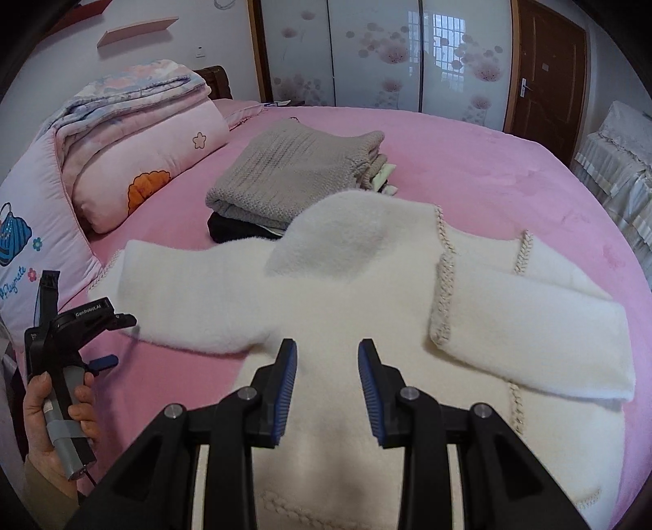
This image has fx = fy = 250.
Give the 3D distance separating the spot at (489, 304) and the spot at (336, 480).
10.0 inches
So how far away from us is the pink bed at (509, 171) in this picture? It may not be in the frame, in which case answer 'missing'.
22.1 inches
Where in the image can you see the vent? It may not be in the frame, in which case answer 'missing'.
missing
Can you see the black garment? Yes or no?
yes
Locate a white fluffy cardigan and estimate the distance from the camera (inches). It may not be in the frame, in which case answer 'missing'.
(367, 326), 10.0 inches
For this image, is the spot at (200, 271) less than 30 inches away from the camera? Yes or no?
yes
